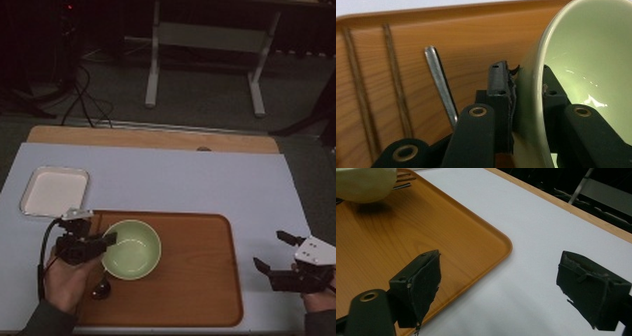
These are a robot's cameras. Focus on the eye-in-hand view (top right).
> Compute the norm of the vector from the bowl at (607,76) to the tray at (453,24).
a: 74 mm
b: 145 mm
b
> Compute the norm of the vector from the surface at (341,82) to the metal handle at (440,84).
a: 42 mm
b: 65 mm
b
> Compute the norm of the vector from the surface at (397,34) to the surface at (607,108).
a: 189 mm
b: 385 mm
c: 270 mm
a
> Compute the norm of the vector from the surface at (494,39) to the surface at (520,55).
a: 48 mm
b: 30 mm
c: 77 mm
b
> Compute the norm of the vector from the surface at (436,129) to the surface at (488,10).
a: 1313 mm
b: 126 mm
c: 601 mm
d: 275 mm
b
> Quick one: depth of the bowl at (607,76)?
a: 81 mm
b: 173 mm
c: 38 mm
b
